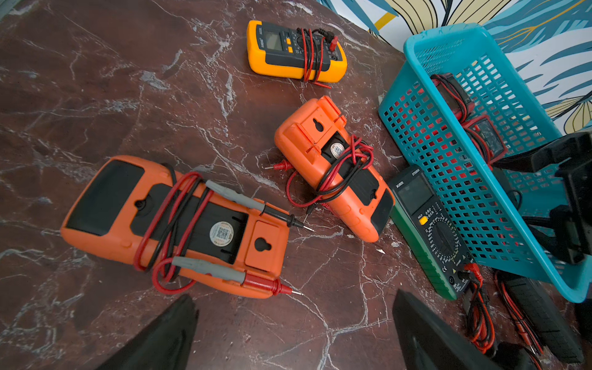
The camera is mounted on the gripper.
From where the picture was taken, the orange multimeter at x=313, y=139 is about 22.6cm away.
From where the picture was taken, the face-up green meter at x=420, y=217 is about 29.0cm away.
The orange multimeter at x=313, y=139 is positioned to the gripper's right.
For the fingers to line up with the face-up green meter, the hand should shift 17.5cm to the right.
In the gripper frame, the orange multimeter at x=313, y=139's up/down displacement from the approach line is 2.6cm up.
